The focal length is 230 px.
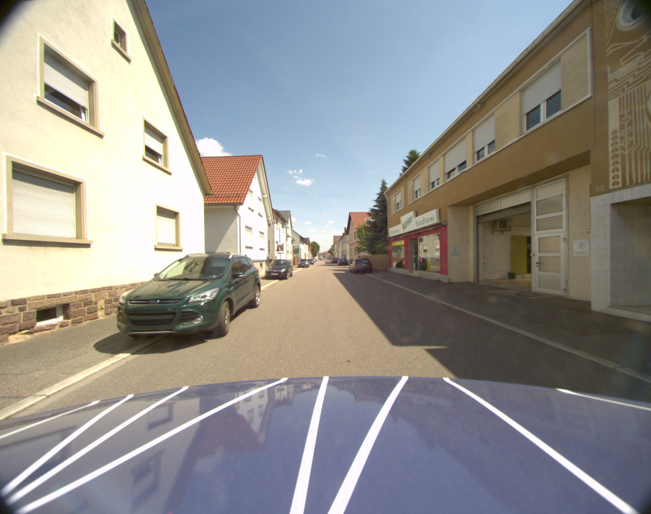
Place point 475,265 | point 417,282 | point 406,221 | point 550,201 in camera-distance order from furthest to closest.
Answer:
1. point 406,221
2. point 417,282
3. point 475,265
4. point 550,201

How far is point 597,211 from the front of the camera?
216 inches

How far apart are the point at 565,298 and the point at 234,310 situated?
9.78 meters

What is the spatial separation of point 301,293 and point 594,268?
9306 mm

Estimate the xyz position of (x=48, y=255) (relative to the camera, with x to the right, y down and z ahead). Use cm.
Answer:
(-574, -4, 487)

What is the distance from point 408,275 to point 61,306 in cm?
1724

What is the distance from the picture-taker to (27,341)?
4.46 meters

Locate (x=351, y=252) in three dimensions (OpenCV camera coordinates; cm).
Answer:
(542, -100, 4889)

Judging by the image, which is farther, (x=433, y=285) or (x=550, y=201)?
(x=433, y=285)

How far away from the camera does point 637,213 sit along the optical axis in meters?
5.22

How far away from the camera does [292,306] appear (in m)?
7.99

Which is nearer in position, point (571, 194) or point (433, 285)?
point (571, 194)

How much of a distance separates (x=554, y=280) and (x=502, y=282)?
4303 millimetres

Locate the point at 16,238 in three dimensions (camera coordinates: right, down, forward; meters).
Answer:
(-5.92, -0.35, 4.50)

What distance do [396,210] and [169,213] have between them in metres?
16.9

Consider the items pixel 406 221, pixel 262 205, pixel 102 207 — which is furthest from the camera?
pixel 262 205

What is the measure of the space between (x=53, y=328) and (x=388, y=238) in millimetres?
24749

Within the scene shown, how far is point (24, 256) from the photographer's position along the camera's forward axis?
447 cm

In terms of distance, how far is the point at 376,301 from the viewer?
8638 millimetres

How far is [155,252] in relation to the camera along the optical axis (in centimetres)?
784

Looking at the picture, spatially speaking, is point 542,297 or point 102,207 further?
point 542,297

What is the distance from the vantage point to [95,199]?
19.3 ft

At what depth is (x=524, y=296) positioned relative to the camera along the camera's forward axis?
8.47 meters
